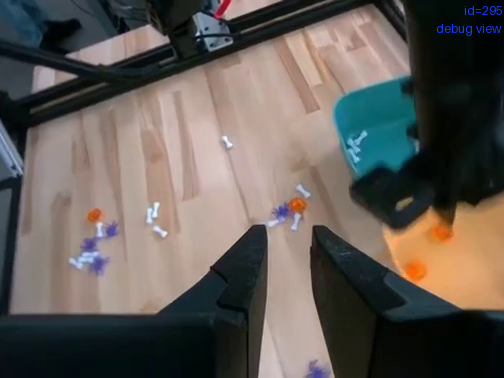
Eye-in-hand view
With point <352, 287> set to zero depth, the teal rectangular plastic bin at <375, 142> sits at 42.6 cm.
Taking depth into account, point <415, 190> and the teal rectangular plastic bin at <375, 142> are 27.8 cm apart.
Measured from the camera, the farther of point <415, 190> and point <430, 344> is point <415, 190>.
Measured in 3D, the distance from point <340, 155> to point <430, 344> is 47.6 cm.
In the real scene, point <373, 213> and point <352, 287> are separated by 18.9 cm, point to point.
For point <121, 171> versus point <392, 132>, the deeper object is point <121, 171>.
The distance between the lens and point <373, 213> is 24.6 cm.
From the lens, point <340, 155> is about 50.4 cm away.
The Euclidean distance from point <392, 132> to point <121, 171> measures 44.2 cm.
